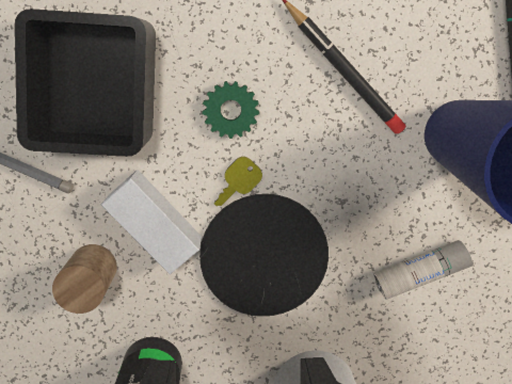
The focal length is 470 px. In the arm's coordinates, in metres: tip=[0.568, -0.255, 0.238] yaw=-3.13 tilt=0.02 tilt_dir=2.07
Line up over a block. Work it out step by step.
Block: pixel (153, 222)
Spot straight below the gripper: (234, 190)
Error right in the image ~ -0.057 m
Error up in the image ~ -0.016 m
Image right, in the arm's axes = (cos(yaw), sin(yaw)) = (cos(-3.13), sin(-3.13)) = (-1.000, -0.012)
Image up, in the arm's axes = (-sin(yaw), cos(yaw)) = (0.012, -1.000)
Move = error right * image right + error up * image up = -0.057 * (-1.000, -0.012) + (-0.016) * (0.012, -1.000) = (0.057, 0.017) m
Goal = tip + move = (0.568, -0.255) + (0.057, 0.017) = (0.625, -0.238) m
Length of the move = sqrt(0.057**2 + 0.017**2) = 0.059 m
Lined up already (within 0.02 m)? 0.059 >= 0.02, so no
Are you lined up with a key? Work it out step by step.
Key: pixel (240, 178)
Spot straight below the gripper: (234, 190)
Error right in the image ~ 0.005 m
Error up in the image ~ 0.009 m
Image right, in the arm's axes = (cos(yaw), sin(yaw)) = (cos(-3.13), sin(-3.13)) = (-1.000, -0.012)
Image up, in the arm's axes = (-sin(yaw), cos(yaw)) = (0.012, -1.000)
Move = error right * image right + error up * image up = 0.005 * (-1.000, -0.012) + 0.009 * (0.012, -1.000) = (-0.005, -0.009) m
Goal = tip + move = (0.568, -0.255) + (-0.005, -0.009) = (0.563, -0.264) m
Length of the move = sqrt((-0.005)**2 + (-0.009)**2) = 0.010 m
Lined up (within 0.02 m)? 0.010 < 0.02, so yes
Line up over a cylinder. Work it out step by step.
Cylinder: pixel (84, 278)
Spot straight below the gripper: (234, 190)
Error right in the image ~ -0.104 m
Error up in the image ~ -0.053 m
Image right, in the arm's axes = (cos(yaw), sin(yaw)) = (cos(-3.13), sin(-3.13)) = (-1.000, -0.012)
Image up, in the arm's axes = (-sin(yaw), cos(yaw)) = (0.012, -1.000)
Move = error right * image right + error up * image up = -0.104 * (-1.000, -0.012) + (-0.053) * (0.012, -1.000) = (0.103, 0.054) m
Goal = tip + move = (0.568, -0.255) + (0.103, 0.054) = (0.671, -0.201) m
Length of the move = sqrt(0.103**2 + 0.054**2) = 0.116 m
Lined up already (within 0.02 m)? 0.116 >= 0.02, so no
